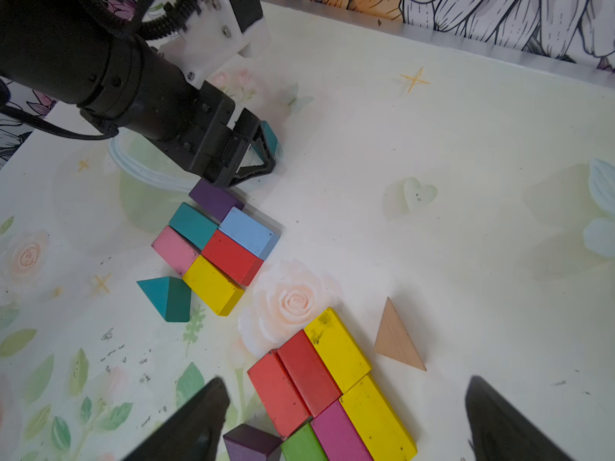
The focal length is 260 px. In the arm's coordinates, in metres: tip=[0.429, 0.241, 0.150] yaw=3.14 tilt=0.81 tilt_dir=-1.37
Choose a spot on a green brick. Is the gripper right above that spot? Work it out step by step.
Green brick: pixel (299, 444)
Spot straight below the gripper: (379, 357)
Offset right in the image ≈ -0.063 m
Offset up in the image ≈ -0.059 m
Image right, in the arm's axes = (cos(yaw), sin(yaw)) = (cos(3.14), sin(3.14)) = (-1.000, 0.002)
Image up, in the arm's axes = (-sin(yaw), cos(yaw)) = (-0.002, -1.000)
Move = offset right · image right + offset up · image up = -0.063 · (-1.000, 0.002) + (-0.059) · (-0.002, -1.000) = (0.063, 0.059) m
Target = tip + move = (0.429, 0.241) + (0.063, 0.059) = (0.492, 0.300) m
Distance to move = √(0.063² + 0.059²) = 0.086 m
Lined up (within 0.02 m)? 0.086 ≥ 0.02, so no
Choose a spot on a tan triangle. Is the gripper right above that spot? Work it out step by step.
Tan triangle: pixel (394, 344)
Spot straight below the gripper: (379, 357)
Offset right in the image ≈ 0.015 m
Offset up in the image ≈ 0.011 m
Image right, in the arm's axes = (cos(yaw), sin(yaw)) = (cos(3.14), sin(3.14)) = (-1.000, 0.002)
Image up, in the arm's axes = (-sin(yaw), cos(yaw)) = (-0.002, -1.000)
Move = offset right · image right + offset up · image up = 0.015 · (-1.000, 0.002) + 0.011 · (-0.002, -1.000) = (-0.015, -0.011) m
Target = tip + move = (0.429, 0.241) + (-0.015, -0.011) = (0.414, 0.230) m
Distance to move = √((-0.015)² + (-0.011)²) = 0.019 m
Lined up (within 0.02 m)? 0.019 < 0.02, so yes
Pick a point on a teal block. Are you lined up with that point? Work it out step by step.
Teal block: pixel (166, 290)
Spot straight below the gripper: (379, 357)
Offset right in the image ≈ -0.200 m
Offset up in the image ≈ 0.054 m
Image right, in the arm's axes = (cos(yaw), sin(yaw)) = (cos(3.14), sin(3.14)) = (-1.000, 0.002)
Image up, in the arm's axes = (-sin(yaw), cos(yaw)) = (-0.002, -1.000)
Move = offset right · image right + offset up · image up = -0.200 · (-1.000, 0.002) + 0.054 · (-0.002, -1.000) = (0.200, -0.054) m
Target = tip + move = (0.429, 0.241) + (0.200, -0.054) = (0.629, 0.187) m
Distance to move = √(0.200² + (-0.054)²) = 0.207 m
Lined up (within 0.02 m)? 0.207 ≥ 0.02, so no
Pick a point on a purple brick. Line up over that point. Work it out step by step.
Purple brick: pixel (212, 197)
Spot straight below the gripper: (379, 357)
Offset right in the image ≈ -0.175 m
Offset up in the image ≈ 0.149 m
Image right, in the arm's axes = (cos(yaw), sin(yaw)) = (cos(3.14), sin(3.14)) = (-1.000, 0.002)
Image up, in the arm's axes = (-sin(yaw), cos(yaw)) = (-0.002, -1.000)
Move = offset right · image right + offset up · image up = -0.175 · (-1.000, 0.002) + 0.149 · (-0.002, -1.000) = (0.175, -0.149) m
Target = tip + move = (0.429, 0.241) + (0.175, -0.149) = (0.604, 0.092) m
Distance to move = √(0.175² + (-0.149)²) = 0.230 m
Lined up before moving (within 0.02 m)? 0.230 ≥ 0.02, so no
